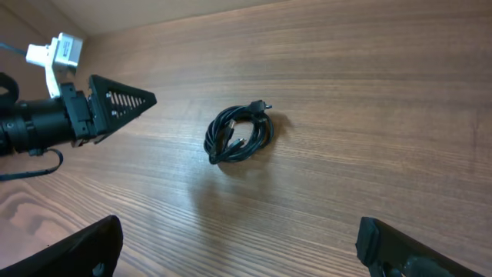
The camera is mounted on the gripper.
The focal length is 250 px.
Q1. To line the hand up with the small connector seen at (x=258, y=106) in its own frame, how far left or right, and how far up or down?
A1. Right: 2.2 cm / down: 5.1 cm

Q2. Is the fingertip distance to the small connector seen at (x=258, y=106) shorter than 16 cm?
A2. No

